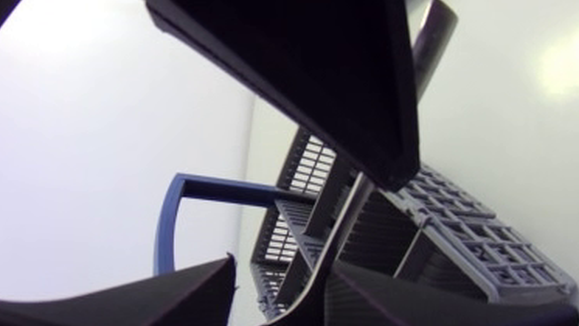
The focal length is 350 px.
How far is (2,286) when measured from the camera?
1.693 ft

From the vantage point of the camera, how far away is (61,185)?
641 mm

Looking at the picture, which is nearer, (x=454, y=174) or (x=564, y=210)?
(x=564, y=210)

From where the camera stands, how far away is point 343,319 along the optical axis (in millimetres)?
77

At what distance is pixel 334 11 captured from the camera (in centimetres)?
6.1

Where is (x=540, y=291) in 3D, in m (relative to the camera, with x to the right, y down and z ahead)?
(0.110, 0.054, 0.117)

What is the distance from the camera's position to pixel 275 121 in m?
0.708

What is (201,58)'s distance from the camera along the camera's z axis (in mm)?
879

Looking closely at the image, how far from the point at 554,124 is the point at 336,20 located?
0.712 feet

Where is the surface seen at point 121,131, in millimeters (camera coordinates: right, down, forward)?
(-381, -75, 736)

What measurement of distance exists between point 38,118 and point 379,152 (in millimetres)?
830

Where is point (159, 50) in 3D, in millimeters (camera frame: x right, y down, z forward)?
(-333, -293, 833)

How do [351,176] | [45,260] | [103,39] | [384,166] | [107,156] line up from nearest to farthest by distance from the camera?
[384,166], [351,176], [45,260], [107,156], [103,39]

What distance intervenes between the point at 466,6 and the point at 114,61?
783mm

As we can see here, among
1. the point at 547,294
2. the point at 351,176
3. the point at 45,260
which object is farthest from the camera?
the point at 45,260

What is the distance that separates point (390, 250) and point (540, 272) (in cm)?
10.5

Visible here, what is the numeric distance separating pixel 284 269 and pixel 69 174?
57.7 cm

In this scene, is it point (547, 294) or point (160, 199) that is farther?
point (160, 199)

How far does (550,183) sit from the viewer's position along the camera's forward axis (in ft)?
0.619

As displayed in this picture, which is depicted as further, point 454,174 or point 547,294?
point 454,174

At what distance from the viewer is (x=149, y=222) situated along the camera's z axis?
2.313 ft

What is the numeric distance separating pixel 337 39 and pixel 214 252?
738 millimetres

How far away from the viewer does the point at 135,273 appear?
0.659 meters
